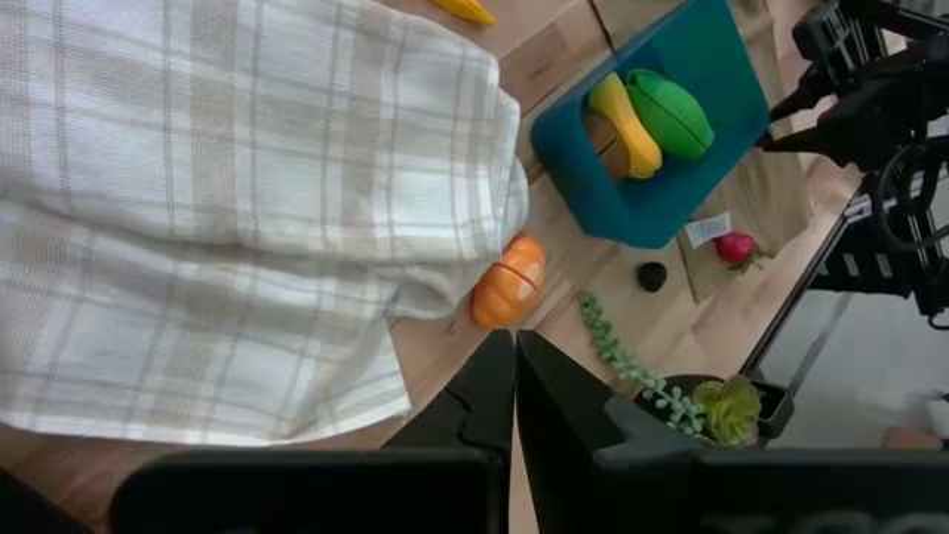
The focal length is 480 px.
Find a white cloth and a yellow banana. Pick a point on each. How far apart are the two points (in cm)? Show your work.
White cloth: pixel (264, 184), depth ≈ 25.4 cm
Yellow banana: pixel (611, 104), depth ≈ 36.6 cm
Offset in the image plane ≈ 23.0 cm
Depth offset = 36.6 - 25.4 = 11.2 cm
Straight-line distance = √(offset in the image plane² + depth offset²) = √(23.0² + 11.2²) = 25.6 cm
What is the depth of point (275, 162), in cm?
25.7
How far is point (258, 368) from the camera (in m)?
0.270
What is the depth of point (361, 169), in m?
0.282
